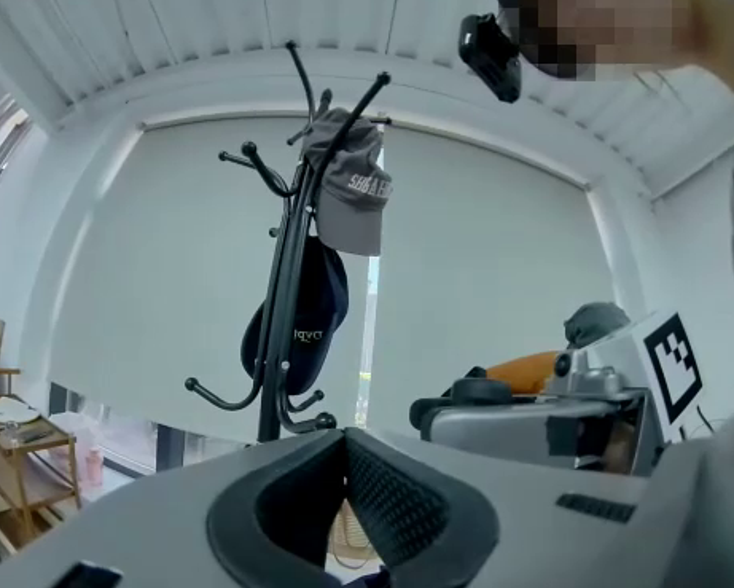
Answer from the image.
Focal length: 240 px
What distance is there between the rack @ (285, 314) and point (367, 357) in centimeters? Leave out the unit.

66.9

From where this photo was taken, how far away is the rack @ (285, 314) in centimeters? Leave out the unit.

31.6

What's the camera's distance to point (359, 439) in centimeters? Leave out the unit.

9.2

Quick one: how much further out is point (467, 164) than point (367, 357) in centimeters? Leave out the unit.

44.9

